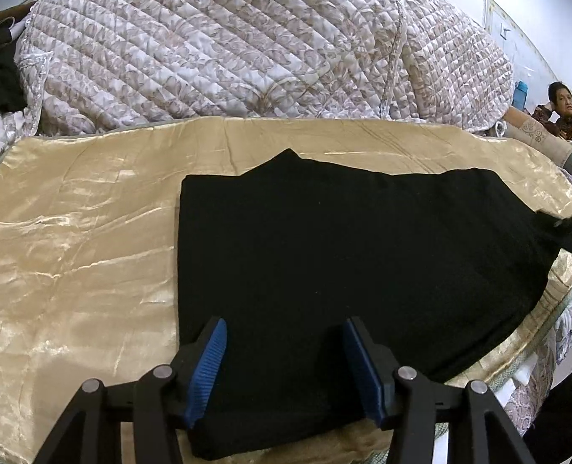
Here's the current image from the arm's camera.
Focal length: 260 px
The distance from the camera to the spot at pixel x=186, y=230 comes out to 7 inches.
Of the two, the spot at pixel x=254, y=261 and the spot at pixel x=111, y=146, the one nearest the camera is the spot at pixel x=254, y=261.
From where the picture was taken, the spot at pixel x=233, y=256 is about 6 inches away.
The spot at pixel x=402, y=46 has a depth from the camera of 17 inches.
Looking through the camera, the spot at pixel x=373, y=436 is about 3 inches away.
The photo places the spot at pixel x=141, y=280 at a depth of 6 inches.
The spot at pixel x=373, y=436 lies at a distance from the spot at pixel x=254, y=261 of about 5 inches.
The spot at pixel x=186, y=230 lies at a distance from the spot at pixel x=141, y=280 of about 2 inches.
